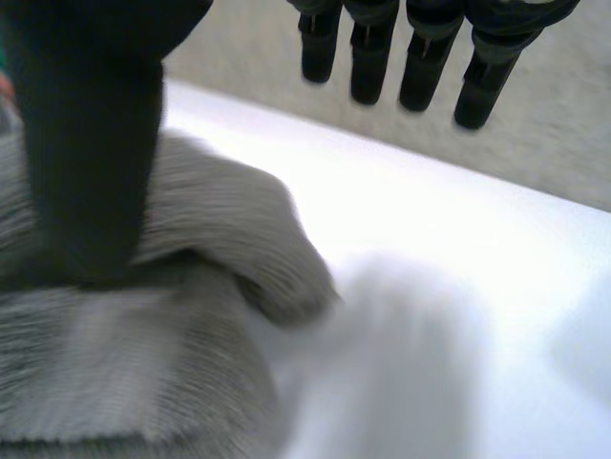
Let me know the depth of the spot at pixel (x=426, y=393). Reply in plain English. The z-distance from the camera to the spot at pixel (x=426, y=393) is 30.6 centimetres.
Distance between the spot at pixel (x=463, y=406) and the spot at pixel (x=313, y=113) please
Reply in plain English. In the real scene, the spot at pixel (x=463, y=406) and the spot at pixel (x=313, y=113) are separated by 52.0 centimetres, point to point.
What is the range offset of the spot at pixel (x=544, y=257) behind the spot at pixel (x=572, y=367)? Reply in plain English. The depth of the spot at pixel (x=544, y=257) exceeds that of the spot at pixel (x=572, y=367) by 9.3 centimetres.
